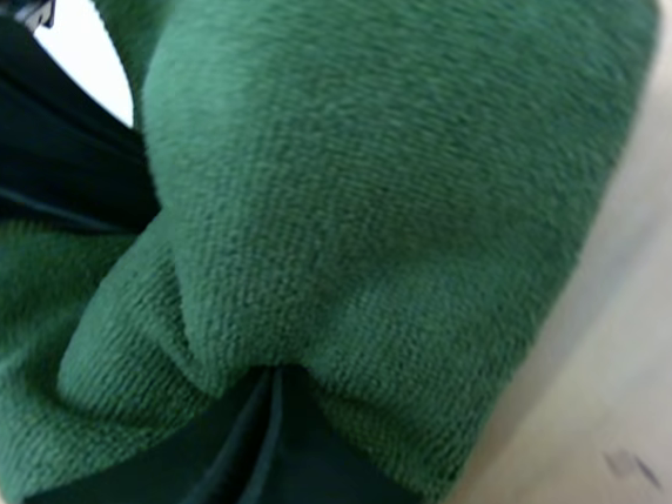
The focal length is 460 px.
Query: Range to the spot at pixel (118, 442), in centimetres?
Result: About 10.7 centimeters
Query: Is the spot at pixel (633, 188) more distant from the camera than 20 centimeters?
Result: No
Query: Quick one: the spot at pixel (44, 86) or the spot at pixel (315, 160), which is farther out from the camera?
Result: The spot at pixel (44, 86)
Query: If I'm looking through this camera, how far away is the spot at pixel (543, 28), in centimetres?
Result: About 9.1 centimeters
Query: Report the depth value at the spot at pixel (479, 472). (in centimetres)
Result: About 10.4 centimeters
